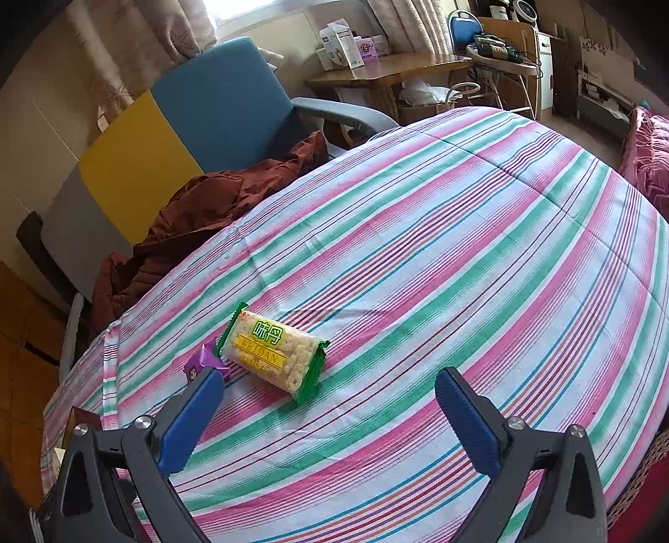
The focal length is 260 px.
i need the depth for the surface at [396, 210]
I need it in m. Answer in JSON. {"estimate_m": 0.268}
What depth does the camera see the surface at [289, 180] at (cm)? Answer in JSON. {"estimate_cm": 44.9}
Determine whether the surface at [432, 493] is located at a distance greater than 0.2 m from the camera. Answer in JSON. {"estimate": false}
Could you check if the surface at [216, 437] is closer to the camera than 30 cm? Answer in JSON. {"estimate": true}
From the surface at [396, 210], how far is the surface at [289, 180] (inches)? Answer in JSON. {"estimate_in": 10.4}
